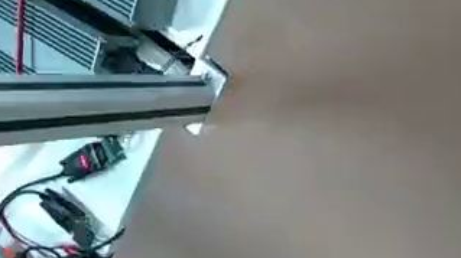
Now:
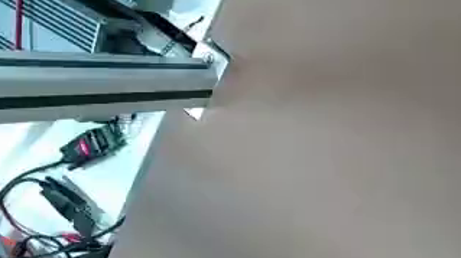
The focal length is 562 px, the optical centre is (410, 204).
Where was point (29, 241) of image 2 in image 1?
[29, 252]
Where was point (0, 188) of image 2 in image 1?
[1, 199]
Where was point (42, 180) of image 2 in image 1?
[42, 192]
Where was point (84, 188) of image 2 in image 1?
[83, 200]
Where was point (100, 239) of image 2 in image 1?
[99, 251]
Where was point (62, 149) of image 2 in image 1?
[62, 162]
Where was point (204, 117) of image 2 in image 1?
[202, 133]
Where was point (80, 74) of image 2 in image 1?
[81, 95]
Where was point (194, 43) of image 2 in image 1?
[193, 60]
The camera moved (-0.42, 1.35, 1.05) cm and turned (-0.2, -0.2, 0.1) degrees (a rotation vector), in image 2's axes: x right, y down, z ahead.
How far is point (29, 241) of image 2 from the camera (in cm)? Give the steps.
Same point in image 1: (29, 252)
Lens distortion: too large to triangulate
Estimated depth ≈ 73.7 cm
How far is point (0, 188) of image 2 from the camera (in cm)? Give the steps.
Same point in image 1: (1, 199)
Lens distortion: too large to triangulate
Estimated depth ≈ 73.4 cm
